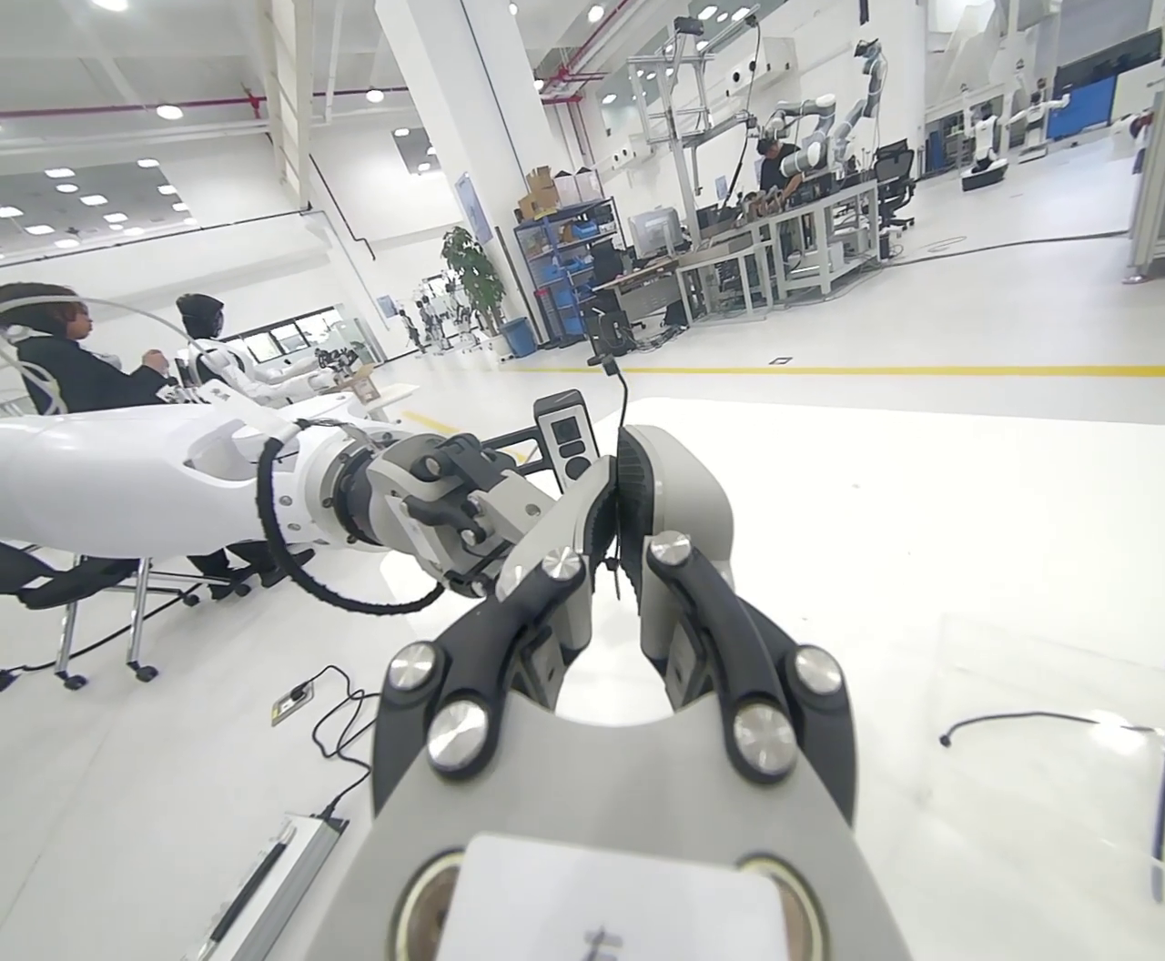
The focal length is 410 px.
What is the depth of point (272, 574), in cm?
214.2
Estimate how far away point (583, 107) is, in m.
5.99
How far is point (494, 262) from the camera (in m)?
4.81
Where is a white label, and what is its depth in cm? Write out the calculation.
Pixel: (523, 899)
Edges: (453, 897), (779, 897)
Apparent size = 779 − 453 = 326 px
Physical size ≈ 3.6 cm
Depth = focal length × physical size / apparent size = 410 × 3.6 / 326 = 4.5 cm
